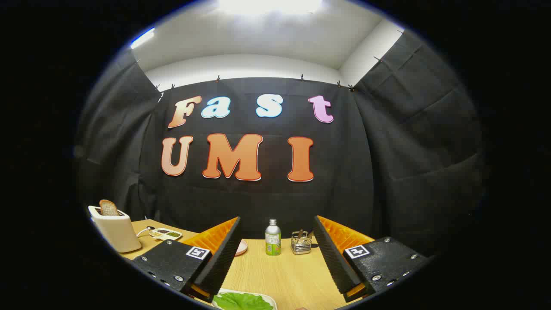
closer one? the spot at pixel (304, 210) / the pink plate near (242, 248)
The pink plate near (242, 248), I think.
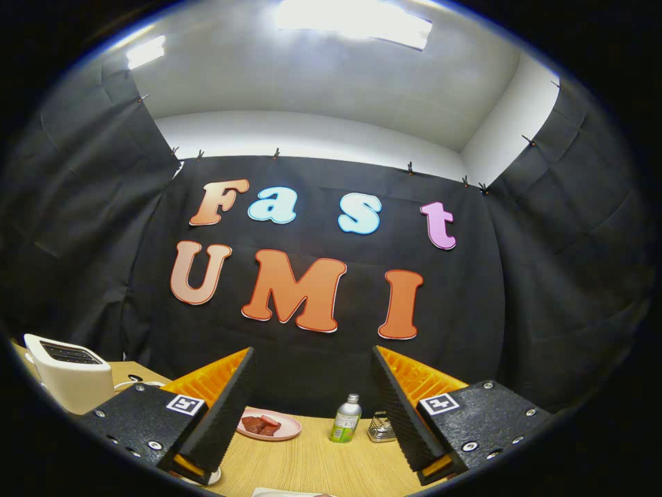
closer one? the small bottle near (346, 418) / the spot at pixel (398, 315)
The small bottle near (346, 418), I think.
